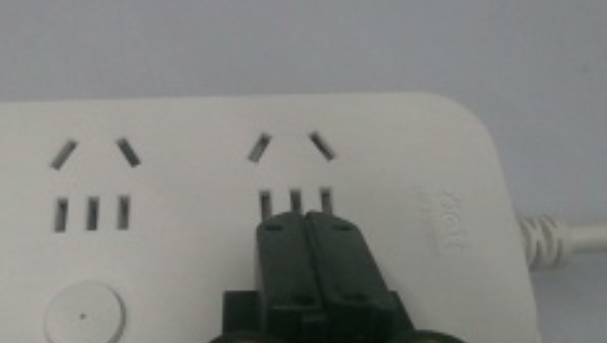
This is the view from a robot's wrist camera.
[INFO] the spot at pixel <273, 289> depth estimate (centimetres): 7.8
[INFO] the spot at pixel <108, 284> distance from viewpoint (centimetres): 10.5
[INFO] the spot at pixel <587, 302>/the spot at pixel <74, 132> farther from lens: spot at pixel <587, 302>
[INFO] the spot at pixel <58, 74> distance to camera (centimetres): 16.4
